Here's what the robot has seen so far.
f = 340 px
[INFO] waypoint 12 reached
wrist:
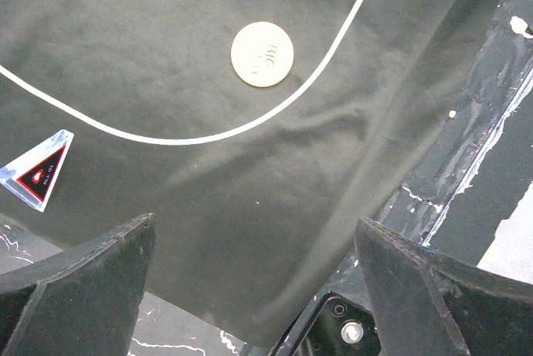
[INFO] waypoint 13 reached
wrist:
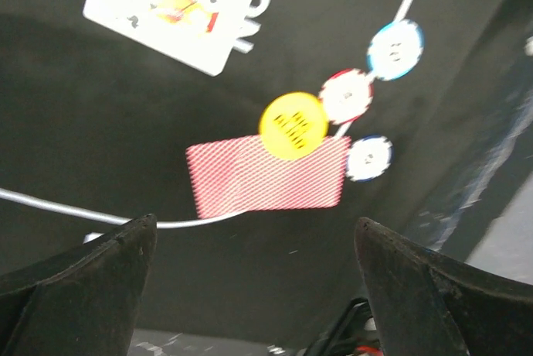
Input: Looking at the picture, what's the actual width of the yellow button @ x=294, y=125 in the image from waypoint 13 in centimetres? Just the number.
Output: 5.2
